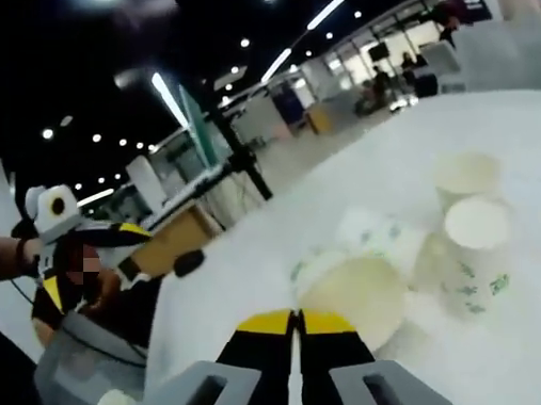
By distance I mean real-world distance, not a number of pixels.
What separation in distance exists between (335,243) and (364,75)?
18.940ft

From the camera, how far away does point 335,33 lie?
4361 mm

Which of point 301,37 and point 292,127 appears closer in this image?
point 301,37

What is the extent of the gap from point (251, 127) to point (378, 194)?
577.4cm

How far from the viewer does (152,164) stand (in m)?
5.932

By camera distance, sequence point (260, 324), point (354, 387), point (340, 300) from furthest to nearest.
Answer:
point (340, 300) > point (260, 324) > point (354, 387)

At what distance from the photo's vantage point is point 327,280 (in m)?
0.115

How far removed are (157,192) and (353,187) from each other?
21.928ft

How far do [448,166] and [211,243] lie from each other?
1.842 ft

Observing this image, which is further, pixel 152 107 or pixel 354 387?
pixel 152 107

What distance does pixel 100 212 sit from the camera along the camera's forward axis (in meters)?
5.666

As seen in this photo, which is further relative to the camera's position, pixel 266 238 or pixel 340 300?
pixel 266 238

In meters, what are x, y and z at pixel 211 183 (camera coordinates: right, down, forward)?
(-0.155, -0.049, 0.582)

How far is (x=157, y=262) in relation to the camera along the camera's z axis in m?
1.825

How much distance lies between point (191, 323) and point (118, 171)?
277.31 inches

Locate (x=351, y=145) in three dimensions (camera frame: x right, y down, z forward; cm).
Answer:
(25.7, -18.5, 67.8)

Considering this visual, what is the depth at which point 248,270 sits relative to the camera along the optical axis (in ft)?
1.226

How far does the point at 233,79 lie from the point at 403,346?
6.183 meters

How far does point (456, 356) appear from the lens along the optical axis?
0.092 meters

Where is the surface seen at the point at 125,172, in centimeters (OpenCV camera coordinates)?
(-435.9, -92.5, 573.2)

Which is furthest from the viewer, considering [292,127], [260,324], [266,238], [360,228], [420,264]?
[292,127]

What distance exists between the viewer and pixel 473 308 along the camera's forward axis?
9.9 centimetres

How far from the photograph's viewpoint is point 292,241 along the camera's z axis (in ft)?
1.234
